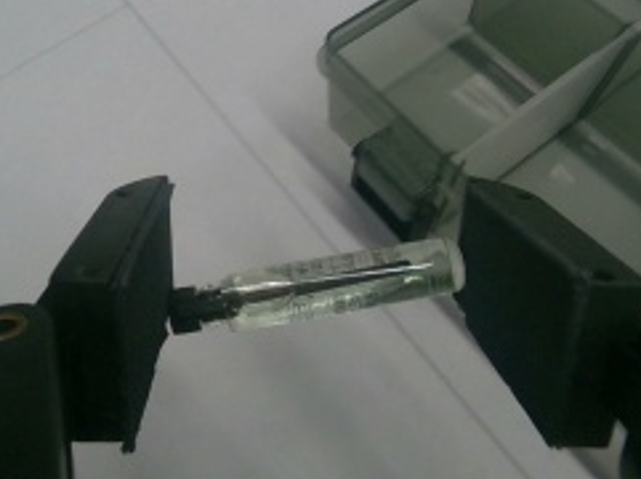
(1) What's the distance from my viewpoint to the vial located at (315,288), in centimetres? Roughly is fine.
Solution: Maybe 8 centimetres.
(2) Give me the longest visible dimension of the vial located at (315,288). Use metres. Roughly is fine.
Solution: Approximately 0.04 metres.
